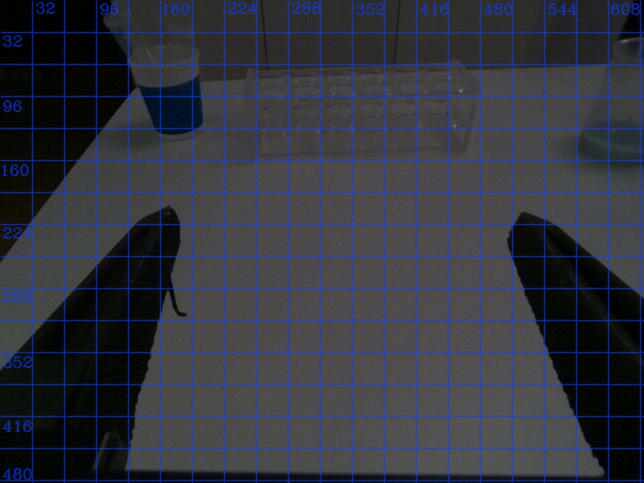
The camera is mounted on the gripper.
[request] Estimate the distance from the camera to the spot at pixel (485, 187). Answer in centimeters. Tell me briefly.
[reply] Looks like 42.8 cm.
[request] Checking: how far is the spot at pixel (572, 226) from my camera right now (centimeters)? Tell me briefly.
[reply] Roughly 38.1 cm from the viewpoint.
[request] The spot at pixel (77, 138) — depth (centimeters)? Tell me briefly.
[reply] Roughly 216.7 cm from the viewpoint.
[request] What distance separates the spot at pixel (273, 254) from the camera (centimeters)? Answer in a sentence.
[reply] It's 35.9 cm away.
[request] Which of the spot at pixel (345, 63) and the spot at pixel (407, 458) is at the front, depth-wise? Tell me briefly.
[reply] The spot at pixel (407, 458), it seems.
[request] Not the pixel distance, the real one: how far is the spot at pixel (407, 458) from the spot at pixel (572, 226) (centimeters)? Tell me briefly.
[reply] Somewhere around 25.8 cm.
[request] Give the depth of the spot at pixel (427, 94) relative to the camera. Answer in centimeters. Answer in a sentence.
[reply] It's about 45.1 cm away.
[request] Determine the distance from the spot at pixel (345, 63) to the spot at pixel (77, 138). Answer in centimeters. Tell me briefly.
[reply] 157.4 cm or so.
